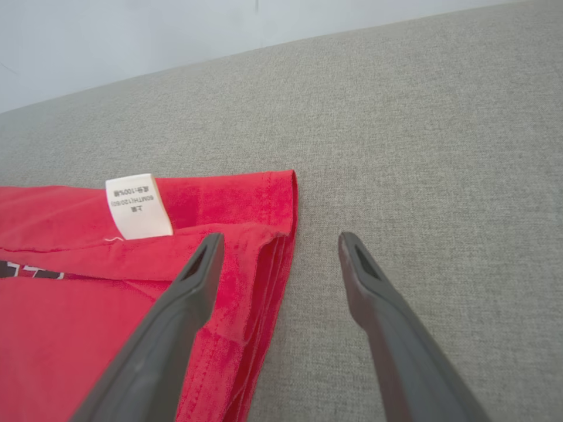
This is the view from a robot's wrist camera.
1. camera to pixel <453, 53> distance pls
212 mm
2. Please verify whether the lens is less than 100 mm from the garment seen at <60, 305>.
no
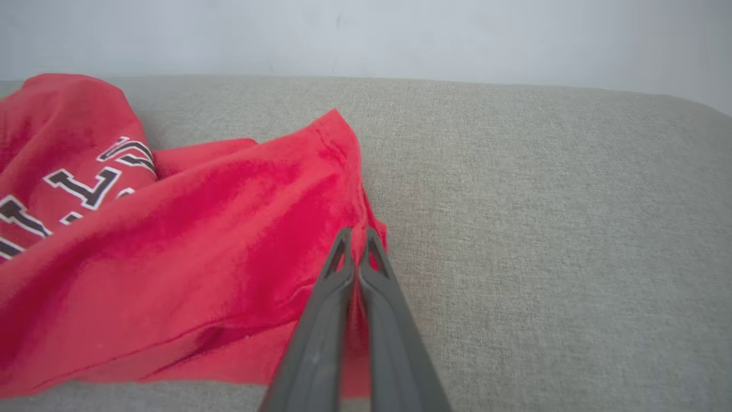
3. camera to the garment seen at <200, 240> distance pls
143 mm
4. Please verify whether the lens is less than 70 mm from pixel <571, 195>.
no
